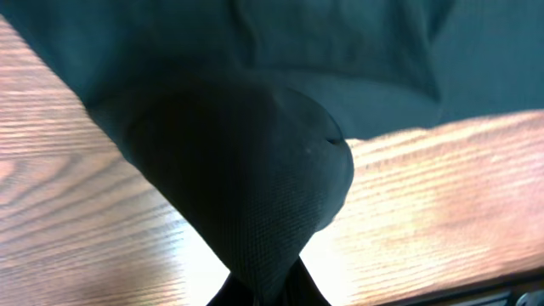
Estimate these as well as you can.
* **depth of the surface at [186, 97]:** 0.174 m
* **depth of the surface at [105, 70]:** 0.165 m
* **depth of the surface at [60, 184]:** 0.181 m
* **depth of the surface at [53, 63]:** 0.155 m
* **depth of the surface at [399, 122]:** 0.216 m
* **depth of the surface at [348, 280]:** 0.272 m
